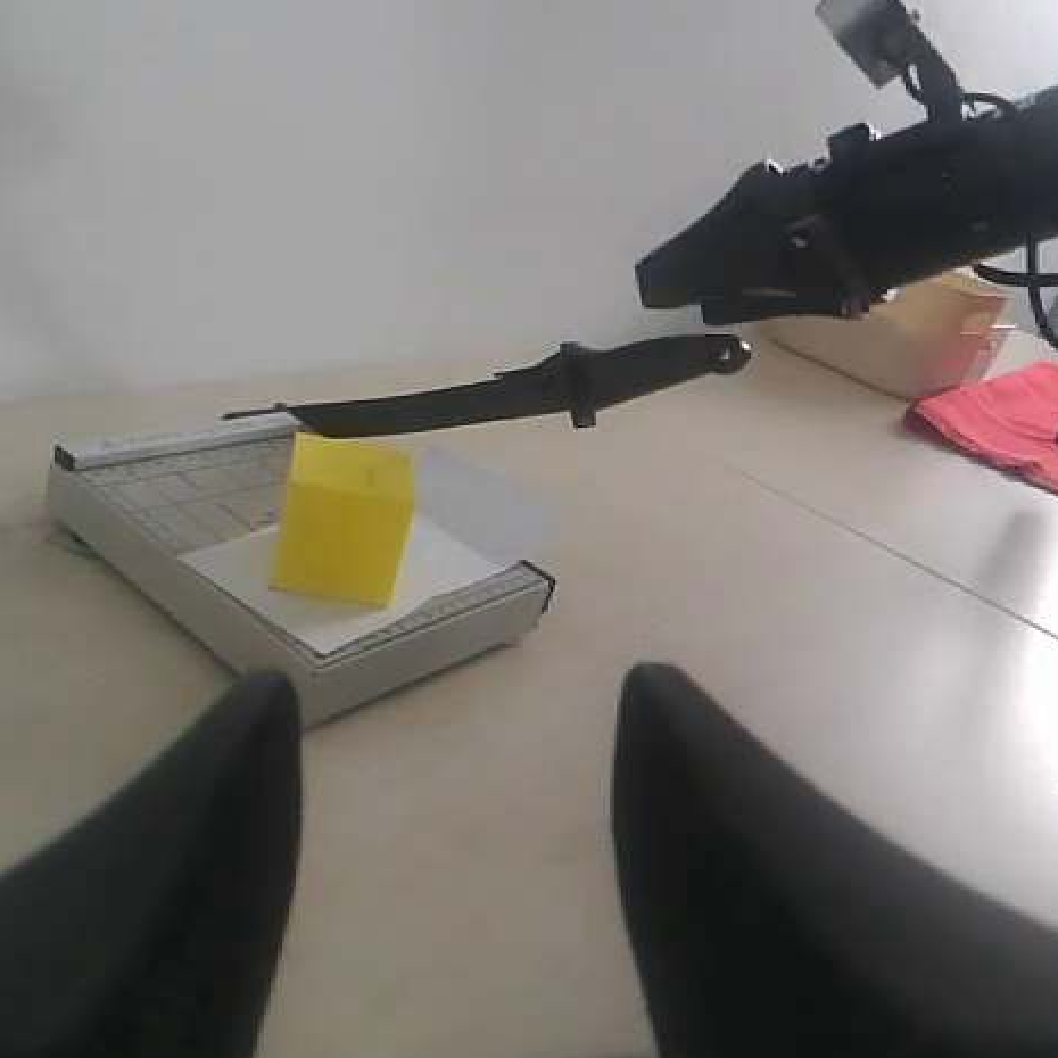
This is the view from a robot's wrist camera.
Determine whether the yellow cube at (349, 490) is narrower than 4 inches.
Options: No | Yes
Yes
Quick check: how far is the yellow cube at (349, 490) from the grey cutter board at (153, 497)?
Options: 5 inches | 3 inches
5 inches
